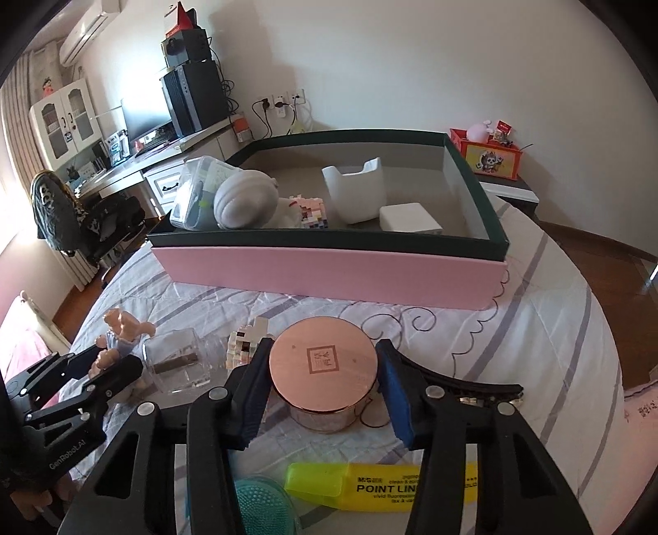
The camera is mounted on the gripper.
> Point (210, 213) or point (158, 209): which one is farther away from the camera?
Point (158, 209)
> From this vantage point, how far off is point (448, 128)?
0.979 meters
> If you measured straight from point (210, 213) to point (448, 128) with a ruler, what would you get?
1.283 meters
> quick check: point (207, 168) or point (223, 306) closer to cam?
Point (207, 168)
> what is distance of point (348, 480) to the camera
0.089 meters
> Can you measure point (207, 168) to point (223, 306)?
0.108 meters
